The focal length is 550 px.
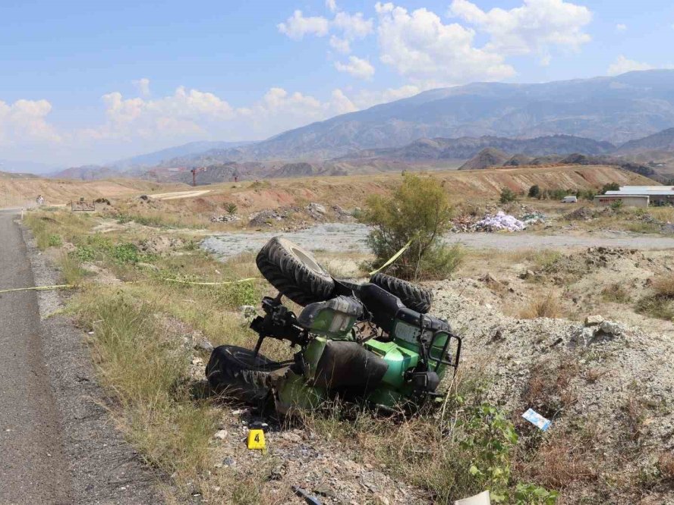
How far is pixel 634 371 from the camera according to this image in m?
5.44

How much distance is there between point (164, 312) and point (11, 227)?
828 inches

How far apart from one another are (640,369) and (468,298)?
5.47m

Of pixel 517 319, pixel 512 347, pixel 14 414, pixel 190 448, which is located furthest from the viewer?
pixel 517 319

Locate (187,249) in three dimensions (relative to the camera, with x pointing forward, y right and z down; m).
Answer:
(23.57, -6.41, -0.14)

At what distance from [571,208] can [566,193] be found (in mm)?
21032

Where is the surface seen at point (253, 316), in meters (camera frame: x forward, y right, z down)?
(9.44, -1.42, 1.10)

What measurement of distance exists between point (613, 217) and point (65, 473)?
35.0 metres

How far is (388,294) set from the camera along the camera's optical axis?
5.65m

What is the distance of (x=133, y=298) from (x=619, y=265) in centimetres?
1225

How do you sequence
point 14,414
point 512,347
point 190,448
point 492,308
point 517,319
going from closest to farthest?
point 190,448 < point 14,414 < point 512,347 < point 517,319 < point 492,308

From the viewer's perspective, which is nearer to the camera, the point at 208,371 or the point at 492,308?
the point at 208,371

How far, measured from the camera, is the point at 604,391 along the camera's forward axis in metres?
5.26

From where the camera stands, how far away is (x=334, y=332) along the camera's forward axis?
15.7ft

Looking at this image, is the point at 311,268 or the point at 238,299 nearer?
the point at 311,268

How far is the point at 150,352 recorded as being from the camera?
5.58m

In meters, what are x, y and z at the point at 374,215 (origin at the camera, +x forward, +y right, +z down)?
(14.83, 1.00, -0.98)

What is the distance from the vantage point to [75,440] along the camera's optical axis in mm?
4005

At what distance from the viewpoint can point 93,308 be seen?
7.10 metres

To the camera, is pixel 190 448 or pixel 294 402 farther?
pixel 294 402

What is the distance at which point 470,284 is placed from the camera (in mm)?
12080

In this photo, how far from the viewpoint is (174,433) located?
13.0 feet

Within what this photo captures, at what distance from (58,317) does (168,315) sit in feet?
4.61
